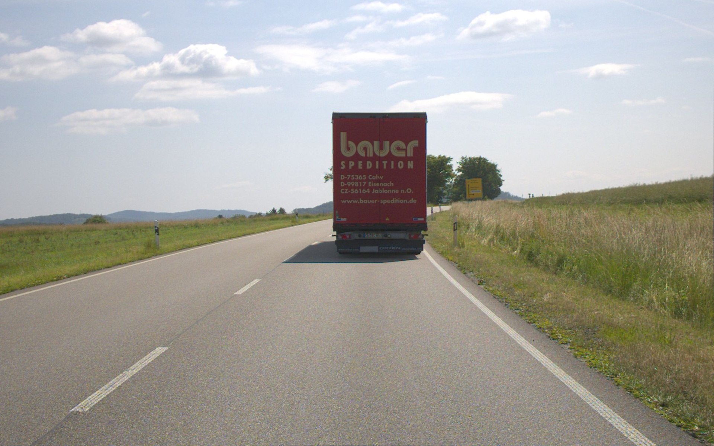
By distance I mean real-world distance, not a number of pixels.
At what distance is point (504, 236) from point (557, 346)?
29.4 meters

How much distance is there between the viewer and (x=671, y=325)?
50.9ft

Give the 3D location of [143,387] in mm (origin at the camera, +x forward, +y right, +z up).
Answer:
(10592, -1753, -1392)

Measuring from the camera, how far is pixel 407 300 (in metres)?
20.0

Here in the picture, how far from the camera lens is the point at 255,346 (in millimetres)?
13608

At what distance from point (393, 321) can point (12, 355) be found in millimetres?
5389

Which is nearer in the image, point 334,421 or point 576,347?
point 334,421

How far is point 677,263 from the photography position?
19.9m

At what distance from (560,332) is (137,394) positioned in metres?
6.78

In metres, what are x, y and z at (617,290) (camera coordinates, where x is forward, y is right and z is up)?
(21.27, 4.40, -1.19)

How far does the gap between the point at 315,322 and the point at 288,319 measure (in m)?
0.75

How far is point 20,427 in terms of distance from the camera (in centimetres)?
874

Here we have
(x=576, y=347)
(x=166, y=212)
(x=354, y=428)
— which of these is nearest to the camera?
(x=354, y=428)

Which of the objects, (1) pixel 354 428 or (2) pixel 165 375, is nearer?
(1) pixel 354 428

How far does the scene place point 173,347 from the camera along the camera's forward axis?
13575 millimetres

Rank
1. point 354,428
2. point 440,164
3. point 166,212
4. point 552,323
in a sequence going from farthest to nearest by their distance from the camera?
point 166,212, point 440,164, point 552,323, point 354,428

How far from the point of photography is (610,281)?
875 inches

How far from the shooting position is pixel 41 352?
1343 cm

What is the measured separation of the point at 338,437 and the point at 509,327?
306 inches

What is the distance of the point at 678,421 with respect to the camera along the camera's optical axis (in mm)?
9145

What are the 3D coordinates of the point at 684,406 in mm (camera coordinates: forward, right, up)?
(9614, 2485, -1410)

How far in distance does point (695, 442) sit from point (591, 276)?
1594 cm

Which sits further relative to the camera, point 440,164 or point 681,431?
point 440,164
